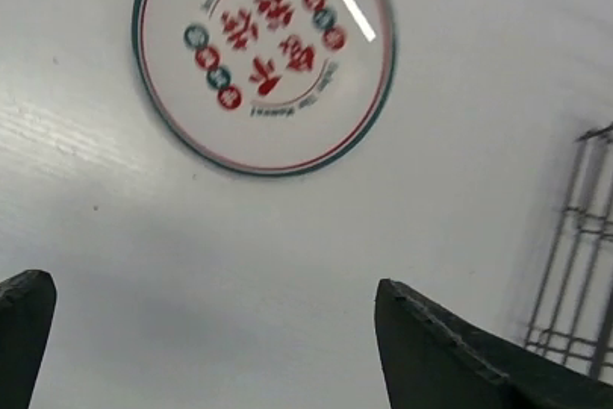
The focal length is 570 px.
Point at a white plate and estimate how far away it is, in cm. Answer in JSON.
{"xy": [267, 28], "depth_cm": 39.2}
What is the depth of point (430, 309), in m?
0.11
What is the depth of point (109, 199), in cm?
37.9
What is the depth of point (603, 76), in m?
0.46
